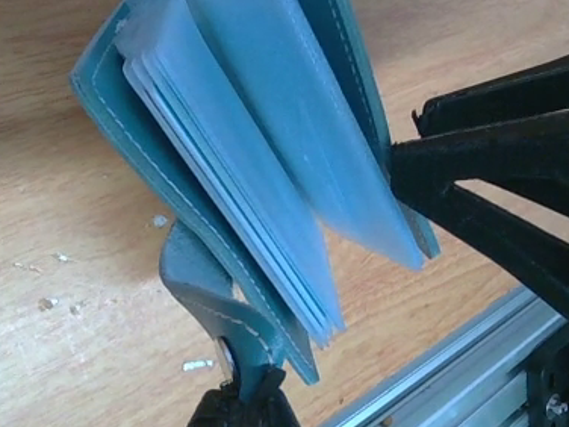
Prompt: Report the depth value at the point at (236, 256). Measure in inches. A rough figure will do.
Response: It's 5 inches away.

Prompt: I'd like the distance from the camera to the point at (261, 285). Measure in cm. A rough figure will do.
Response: 14 centimeters or so.

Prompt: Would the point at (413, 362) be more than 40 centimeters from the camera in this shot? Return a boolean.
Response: False

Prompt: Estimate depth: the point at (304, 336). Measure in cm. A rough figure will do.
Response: Maybe 16 centimeters.

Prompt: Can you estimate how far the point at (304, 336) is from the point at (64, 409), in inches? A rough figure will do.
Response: Straight line: 3 inches.

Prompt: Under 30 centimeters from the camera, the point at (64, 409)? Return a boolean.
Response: True

